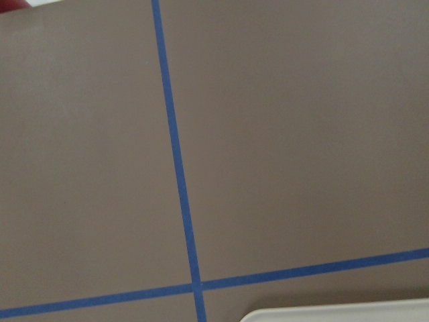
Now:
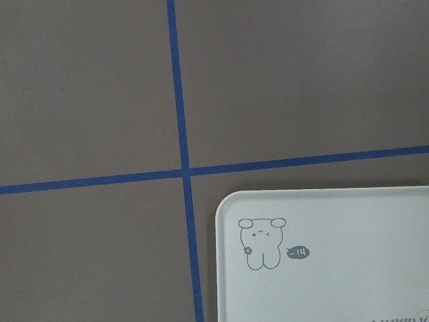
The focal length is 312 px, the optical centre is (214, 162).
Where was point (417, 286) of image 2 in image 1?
out of view
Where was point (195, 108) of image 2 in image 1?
[203, 212]
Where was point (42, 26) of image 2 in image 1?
[47, 138]
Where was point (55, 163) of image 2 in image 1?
[60, 282]
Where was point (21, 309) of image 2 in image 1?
out of view
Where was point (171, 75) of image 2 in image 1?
[176, 177]
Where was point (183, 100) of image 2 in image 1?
[190, 204]
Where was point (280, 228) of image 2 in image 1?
out of view
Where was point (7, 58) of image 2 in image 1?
[13, 173]
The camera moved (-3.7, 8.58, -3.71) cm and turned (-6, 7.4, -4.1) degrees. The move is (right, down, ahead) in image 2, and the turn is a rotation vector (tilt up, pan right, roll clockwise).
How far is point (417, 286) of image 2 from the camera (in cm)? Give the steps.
Same point in image 1: out of view, so can't triangulate
Depth by eye ≈ 39.0 cm
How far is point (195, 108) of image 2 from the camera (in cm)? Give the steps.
Same point in image 1: (203, 212)
Lens distortion: small
With the camera's turn undone = (203, 212) rotated by (6, -7.4, 4.1) degrees = (160, 177)
Parallax in y = 177 − 108 = 69 px
Pixels from centre = 177 − 162 = 15 px
Depth = (focal length × move down − pixels from centre × move ahead) ÷ parallax = (312 × 8.58 − 15 × (-3.71)) ÷ 69 = (2676.96 − (-55.65)) ÷ 69 = 2732.61 ÷ 69 = 39.6 cm
